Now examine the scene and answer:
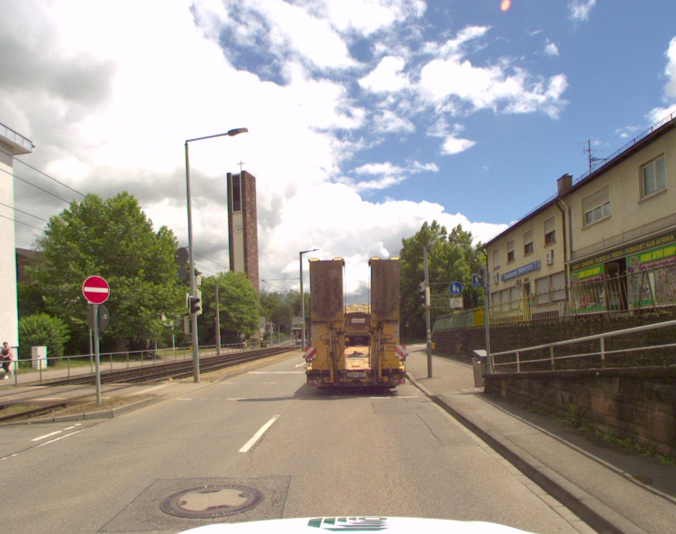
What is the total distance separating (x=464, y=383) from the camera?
43.7 feet

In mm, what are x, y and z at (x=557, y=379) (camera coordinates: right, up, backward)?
(3370, -1705, -7274)

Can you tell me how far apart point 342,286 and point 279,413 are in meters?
3.84

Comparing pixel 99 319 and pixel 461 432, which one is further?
pixel 99 319

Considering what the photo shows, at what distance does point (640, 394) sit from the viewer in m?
5.24

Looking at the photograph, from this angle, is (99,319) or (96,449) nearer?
(96,449)

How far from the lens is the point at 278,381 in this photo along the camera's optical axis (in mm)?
16482

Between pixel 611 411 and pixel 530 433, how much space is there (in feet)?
3.45

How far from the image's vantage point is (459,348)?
80.8 feet

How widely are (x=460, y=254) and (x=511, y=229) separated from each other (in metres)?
25.8

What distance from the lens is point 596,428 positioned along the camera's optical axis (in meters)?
6.07

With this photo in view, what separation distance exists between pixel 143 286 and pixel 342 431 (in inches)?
1247

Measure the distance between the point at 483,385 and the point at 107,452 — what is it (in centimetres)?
810

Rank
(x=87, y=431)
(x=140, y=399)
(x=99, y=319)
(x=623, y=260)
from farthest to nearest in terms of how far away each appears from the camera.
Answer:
(x=99, y=319), (x=623, y=260), (x=140, y=399), (x=87, y=431)

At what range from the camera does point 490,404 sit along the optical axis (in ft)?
30.1

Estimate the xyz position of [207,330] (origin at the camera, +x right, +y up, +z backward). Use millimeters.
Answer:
(-19139, -9460, -71328)

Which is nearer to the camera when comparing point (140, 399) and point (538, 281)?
point (140, 399)

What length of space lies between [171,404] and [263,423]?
12.7 feet

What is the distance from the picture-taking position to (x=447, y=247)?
57801 millimetres

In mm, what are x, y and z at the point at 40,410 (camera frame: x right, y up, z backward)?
(-6782, -3253, -10840)

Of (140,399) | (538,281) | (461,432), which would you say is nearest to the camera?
(461,432)

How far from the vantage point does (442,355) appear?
2648 centimetres

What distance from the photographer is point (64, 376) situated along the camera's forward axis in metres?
22.1
